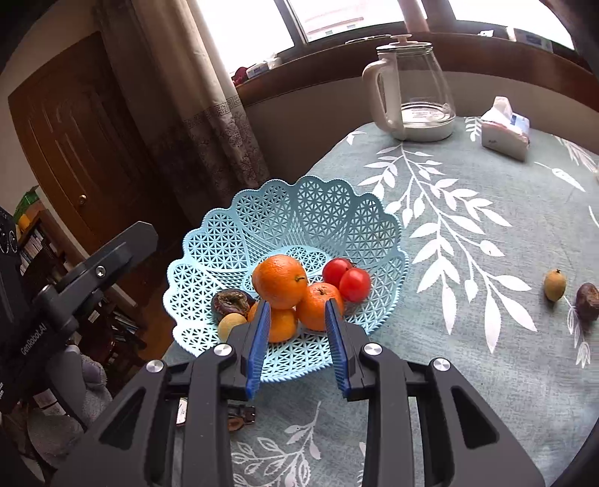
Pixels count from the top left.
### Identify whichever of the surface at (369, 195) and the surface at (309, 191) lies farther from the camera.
The surface at (309, 191)

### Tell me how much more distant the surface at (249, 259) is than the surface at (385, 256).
79 millimetres

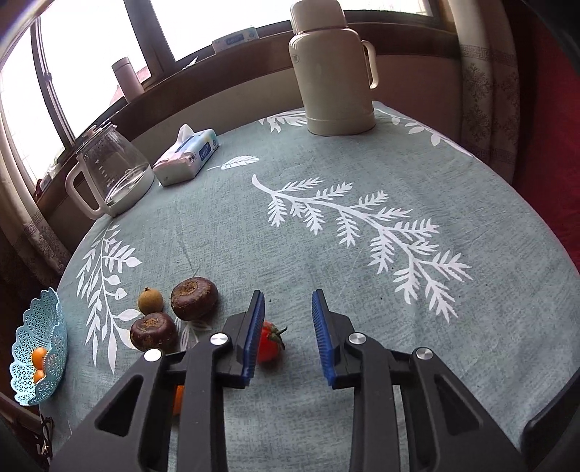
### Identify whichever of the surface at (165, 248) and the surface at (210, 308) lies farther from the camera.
The surface at (165, 248)

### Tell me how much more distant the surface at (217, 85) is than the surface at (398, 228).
312 millimetres

